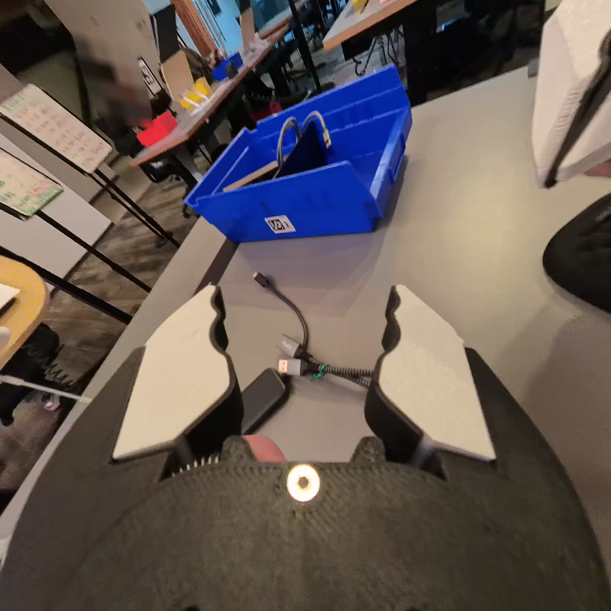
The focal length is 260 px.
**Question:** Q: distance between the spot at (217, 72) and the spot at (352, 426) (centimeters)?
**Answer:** about 353.0 centimeters

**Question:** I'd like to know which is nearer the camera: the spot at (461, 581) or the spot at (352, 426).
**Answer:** the spot at (461, 581)

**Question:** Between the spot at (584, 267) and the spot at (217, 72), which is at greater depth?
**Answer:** the spot at (217, 72)

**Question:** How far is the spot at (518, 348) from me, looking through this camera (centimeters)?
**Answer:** about 19.3 centimeters

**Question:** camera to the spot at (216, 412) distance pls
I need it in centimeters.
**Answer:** about 6.7 centimeters

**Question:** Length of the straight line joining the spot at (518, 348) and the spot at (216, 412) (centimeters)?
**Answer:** about 22.3 centimeters

